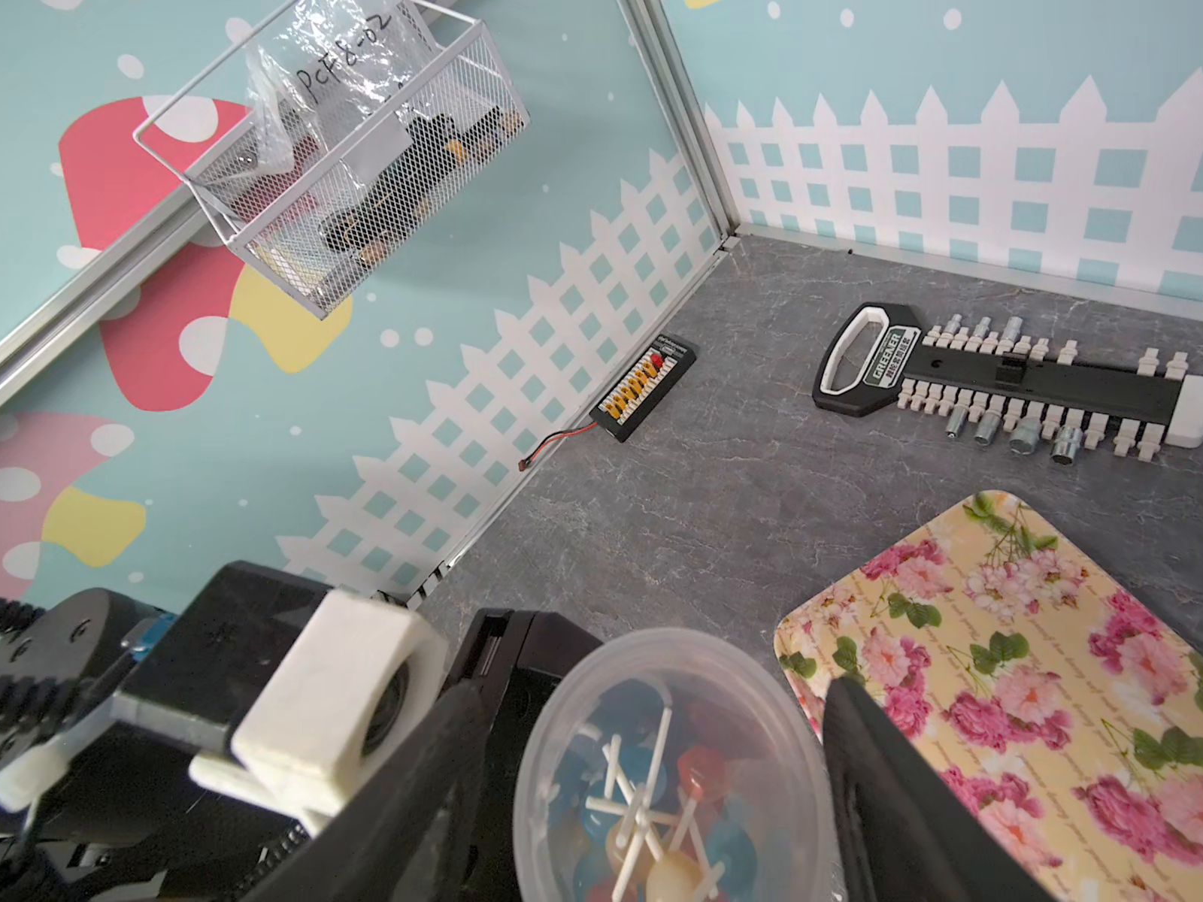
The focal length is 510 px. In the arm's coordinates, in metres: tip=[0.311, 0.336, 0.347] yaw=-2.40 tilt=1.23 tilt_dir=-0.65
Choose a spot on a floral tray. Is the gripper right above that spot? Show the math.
Floral tray: at (1136, 781)
Where the gripper would land: (884, 863)
Offset right in the picture ≈ 0.144 m
Offset up in the picture ≈ 0.032 m
Picture right, in the arm's axes = (cos(yaw), sin(yaw)) = (cos(-2.40), sin(-2.40)) = (-0.737, -0.675)
Picture up, in the arm's axes = (-sin(yaw), cos(yaw)) = (0.675, -0.737)
Move = offset right · picture right + offset up · picture up = 0.144 · (-0.737, -0.675) + 0.032 · (0.675, -0.737) = (-0.085, -0.121) m
Goal = tip + move = (0.311, 0.336) + (-0.085, -0.121) = (0.226, 0.215) m
Length of the move = √((-0.085)² + (-0.121)²) = 0.148 m
Lined up (within 0.02 m)? 0.148 ≥ 0.02, so no
